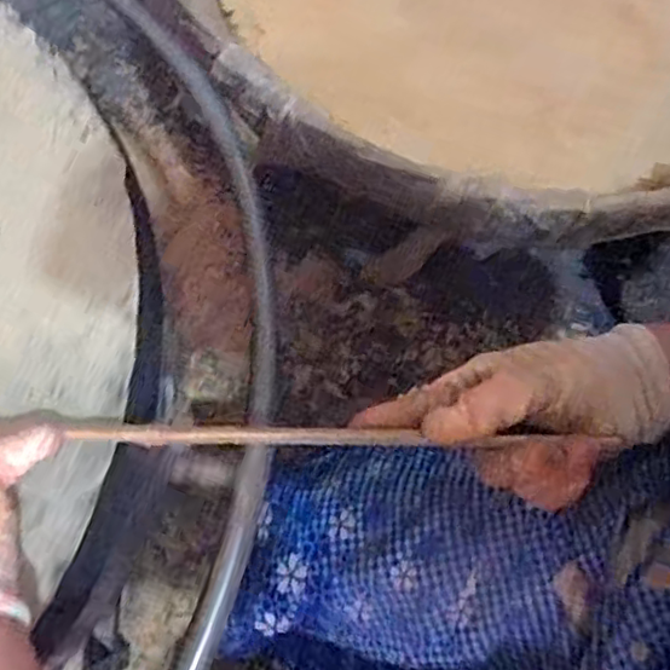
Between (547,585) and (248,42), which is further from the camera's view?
(248,42)

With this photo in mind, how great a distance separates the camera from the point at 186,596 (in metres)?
0.92

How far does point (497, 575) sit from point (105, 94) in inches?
35.43

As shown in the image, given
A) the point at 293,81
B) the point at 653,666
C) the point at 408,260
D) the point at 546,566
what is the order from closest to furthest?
1. the point at 653,666
2. the point at 546,566
3. the point at 293,81
4. the point at 408,260

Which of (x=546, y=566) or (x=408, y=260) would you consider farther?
(x=408, y=260)

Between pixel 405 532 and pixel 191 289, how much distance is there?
0.61 m

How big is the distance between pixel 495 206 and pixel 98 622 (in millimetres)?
616

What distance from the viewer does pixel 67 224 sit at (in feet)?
1.50

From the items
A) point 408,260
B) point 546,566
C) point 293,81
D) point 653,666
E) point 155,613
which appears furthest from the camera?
point 408,260

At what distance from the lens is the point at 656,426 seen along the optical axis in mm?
412

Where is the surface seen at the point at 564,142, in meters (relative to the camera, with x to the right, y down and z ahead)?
(0.243, -0.207, 0.752)

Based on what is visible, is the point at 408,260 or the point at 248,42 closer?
the point at 248,42

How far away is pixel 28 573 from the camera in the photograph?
40.2cm

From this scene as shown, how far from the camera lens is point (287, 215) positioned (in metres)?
1.01

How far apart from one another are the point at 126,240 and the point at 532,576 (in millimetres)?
321

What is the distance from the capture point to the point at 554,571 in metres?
0.46

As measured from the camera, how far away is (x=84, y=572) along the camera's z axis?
0.85 meters

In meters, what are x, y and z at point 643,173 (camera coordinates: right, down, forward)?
(0.317, -0.169, 0.735)

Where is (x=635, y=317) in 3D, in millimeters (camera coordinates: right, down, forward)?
(420, -31, 1034)

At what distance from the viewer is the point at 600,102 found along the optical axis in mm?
776

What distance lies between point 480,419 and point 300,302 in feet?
2.06

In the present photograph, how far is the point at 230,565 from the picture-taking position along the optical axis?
45.0 centimetres
